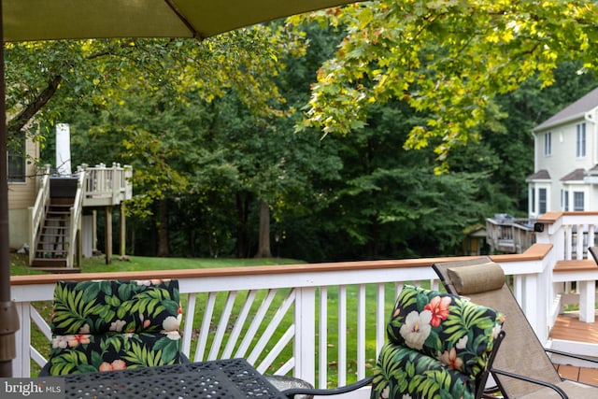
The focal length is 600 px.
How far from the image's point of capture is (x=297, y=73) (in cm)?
1975

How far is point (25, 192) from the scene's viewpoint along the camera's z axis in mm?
16266

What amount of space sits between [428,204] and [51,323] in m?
20.5

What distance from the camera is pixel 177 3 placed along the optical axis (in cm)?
266

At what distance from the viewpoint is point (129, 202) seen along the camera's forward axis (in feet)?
38.7

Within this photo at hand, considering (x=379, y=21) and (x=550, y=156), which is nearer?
(x=379, y=21)

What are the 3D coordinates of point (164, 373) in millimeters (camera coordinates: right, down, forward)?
(-519, 673, 2324)

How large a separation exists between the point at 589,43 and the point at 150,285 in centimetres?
713

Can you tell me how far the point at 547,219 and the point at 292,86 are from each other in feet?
50.0

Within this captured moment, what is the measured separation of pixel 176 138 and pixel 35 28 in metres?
15.4

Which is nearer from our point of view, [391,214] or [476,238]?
[391,214]

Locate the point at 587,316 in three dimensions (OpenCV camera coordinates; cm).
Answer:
(280, 114, 584)

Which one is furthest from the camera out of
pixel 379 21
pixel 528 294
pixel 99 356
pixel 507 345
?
pixel 379 21

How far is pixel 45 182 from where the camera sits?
1542 centimetres

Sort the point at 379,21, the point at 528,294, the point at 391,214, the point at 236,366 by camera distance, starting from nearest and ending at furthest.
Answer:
the point at 236,366, the point at 528,294, the point at 379,21, the point at 391,214

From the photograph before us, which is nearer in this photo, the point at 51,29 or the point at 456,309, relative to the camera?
the point at 456,309

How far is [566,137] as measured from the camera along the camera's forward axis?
22.6 metres

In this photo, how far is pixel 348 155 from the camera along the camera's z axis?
873 inches

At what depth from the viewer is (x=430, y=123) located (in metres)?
10.3

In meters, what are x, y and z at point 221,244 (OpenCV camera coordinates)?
(-3.15, 1.83, 24.55)

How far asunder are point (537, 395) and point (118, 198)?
51.6ft

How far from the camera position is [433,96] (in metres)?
10.0

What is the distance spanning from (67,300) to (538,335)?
3236 mm
